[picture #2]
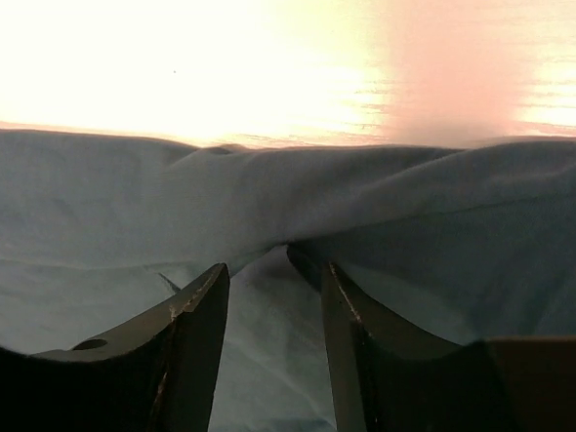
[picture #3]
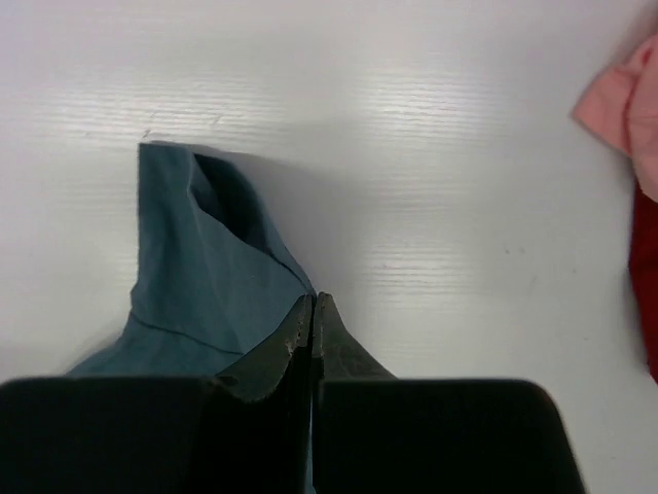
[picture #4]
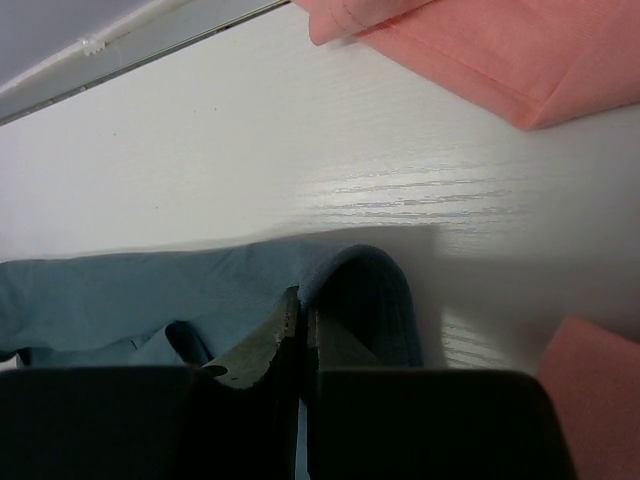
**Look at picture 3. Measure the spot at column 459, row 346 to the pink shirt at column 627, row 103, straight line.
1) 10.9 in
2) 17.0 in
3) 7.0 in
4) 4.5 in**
3) 7.0 in

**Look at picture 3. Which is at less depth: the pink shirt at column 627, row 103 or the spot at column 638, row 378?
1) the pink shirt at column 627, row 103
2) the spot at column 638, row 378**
1) the pink shirt at column 627, row 103

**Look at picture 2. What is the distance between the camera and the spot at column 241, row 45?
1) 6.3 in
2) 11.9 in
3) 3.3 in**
1) 6.3 in

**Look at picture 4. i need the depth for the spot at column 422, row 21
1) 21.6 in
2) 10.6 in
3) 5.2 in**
3) 5.2 in

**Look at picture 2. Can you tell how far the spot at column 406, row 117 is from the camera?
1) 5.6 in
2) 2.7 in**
1) 5.6 in

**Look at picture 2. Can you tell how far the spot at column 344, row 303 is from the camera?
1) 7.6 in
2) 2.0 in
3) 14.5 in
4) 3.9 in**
4) 3.9 in

